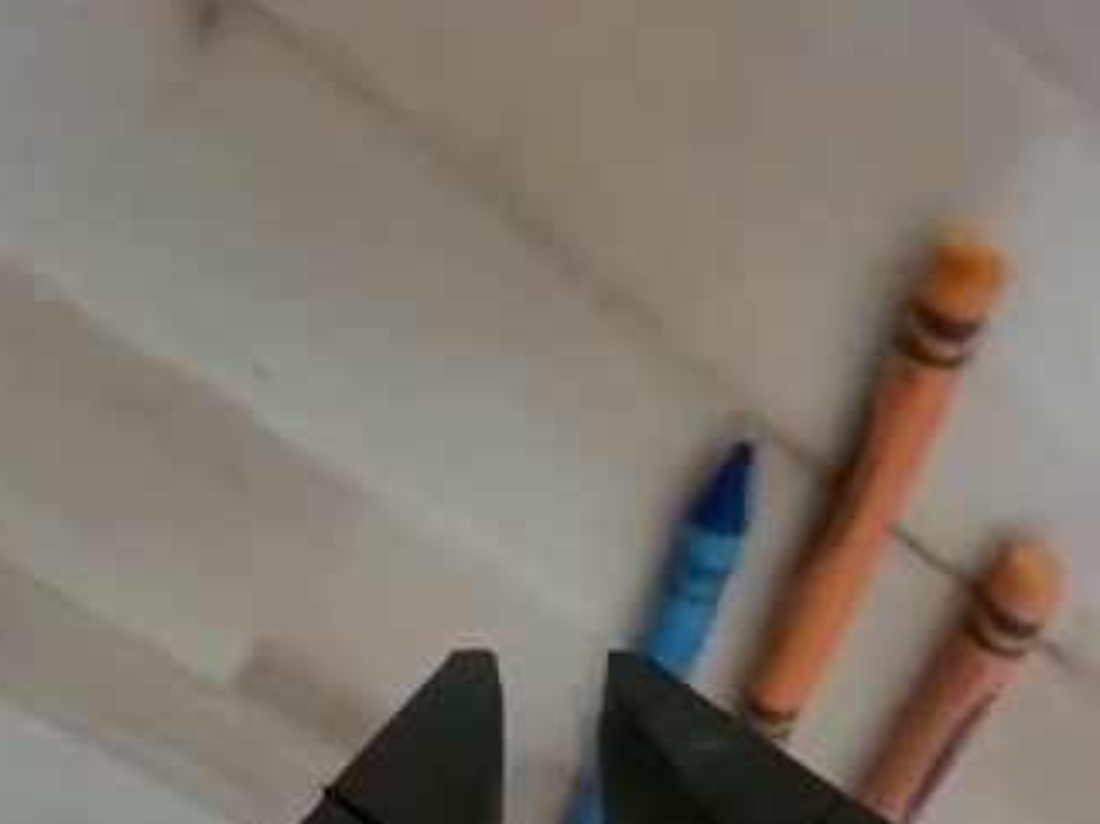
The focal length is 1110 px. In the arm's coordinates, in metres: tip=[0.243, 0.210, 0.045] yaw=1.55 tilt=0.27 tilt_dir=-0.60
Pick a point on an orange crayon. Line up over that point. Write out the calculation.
Orange crayon: pixel (961, 288)
Spot straight below the gripper: (597, 469)
Offset right in the picture ≈ 0.040 m
Offset up in the picture ≈ 0.028 m
Picture right, in the arm's axes = (cos(yaw), sin(yaw)) = (cos(1.55), sin(1.55)) = (0.021, 1.000)
Picture up, in the arm's axes = (-sin(yaw), cos(yaw)) = (-1.000, 0.021)
Move = offset right * picture right + offset up * picture up = 0.040 * (0.021, 1.000) + 0.028 * (-1.000, 0.021) = (-0.027, 0.041) m
Target = tip + move = (0.243, 0.210) + (-0.027, 0.041) = (0.216, 0.251) m
Length of the move = sqrt((-0.027)^2 + 0.041^2) = 0.049 m
Lined up already (within 0.02 m)? 0.049 >= 0.02, so no
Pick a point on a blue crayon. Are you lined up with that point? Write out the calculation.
Blue crayon: pixel (712, 538)
Spot straight below the gripper: (597, 469)
Offset right in the picture ≈ 0.016 m
Offset up in the picture ≈ -0.008 m
Picture right, in the arm's axes = (cos(yaw), sin(yaw)) = (cos(1.55), sin(1.55)) = (0.021, 1.000)
Picture up, in the arm's axes = (-sin(yaw), cos(yaw)) = (-1.000, 0.021)
Move = offset right * picture right + offset up * picture up = 0.016 * (0.021, 1.000) + (-0.008) * (-1.000, 0.021) = (0.008, 0.016) m
Target = tip + move = (0.243, 0.210) + (0.008, 0.016) = (0.251, 0.226) m
Length of the move = sqrt(0.008^2 + 0.016^2) = 0.018 m
Lined up (within 0.02 m)? 0.018 < 0.02, so yes
